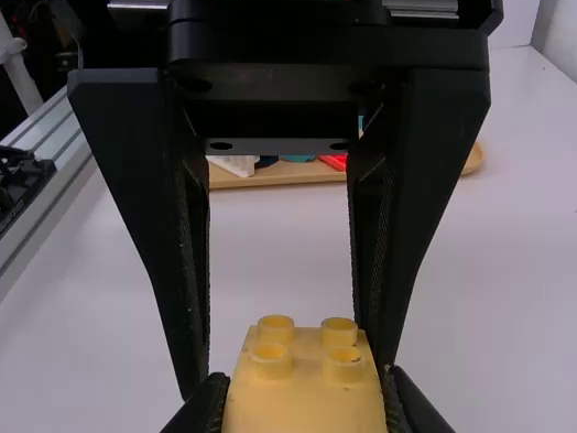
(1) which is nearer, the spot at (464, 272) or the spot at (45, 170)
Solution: spot at (464, 272)
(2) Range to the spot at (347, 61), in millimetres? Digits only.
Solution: 92
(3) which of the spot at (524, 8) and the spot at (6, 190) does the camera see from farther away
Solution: spot at (524, 8)
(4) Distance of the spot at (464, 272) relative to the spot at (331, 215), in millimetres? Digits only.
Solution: 139
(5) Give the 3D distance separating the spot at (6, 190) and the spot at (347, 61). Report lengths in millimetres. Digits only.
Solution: 445
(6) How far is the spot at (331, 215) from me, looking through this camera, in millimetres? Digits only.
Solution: 437
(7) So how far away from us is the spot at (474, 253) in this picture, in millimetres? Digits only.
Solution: 373
